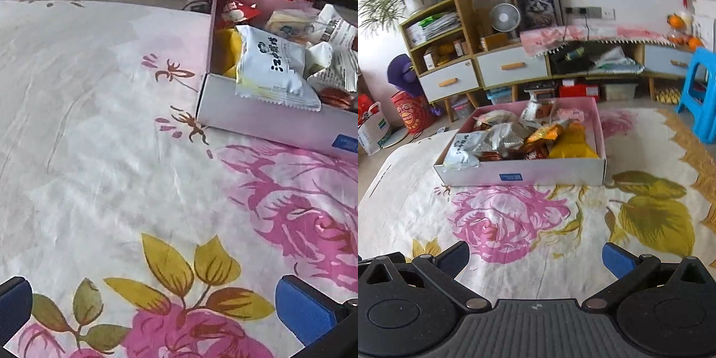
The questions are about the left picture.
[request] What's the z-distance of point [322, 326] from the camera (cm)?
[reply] About 9.9cm from the camera.
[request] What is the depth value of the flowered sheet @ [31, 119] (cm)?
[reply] I'd estimate 27.6cm.
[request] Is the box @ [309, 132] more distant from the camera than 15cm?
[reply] Yep
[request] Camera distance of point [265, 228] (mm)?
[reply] 245mm, roughly.
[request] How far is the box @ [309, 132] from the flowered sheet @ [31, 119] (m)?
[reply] I get 0.212m.
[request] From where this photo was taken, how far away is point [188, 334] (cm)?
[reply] 19.2cm, roughly.
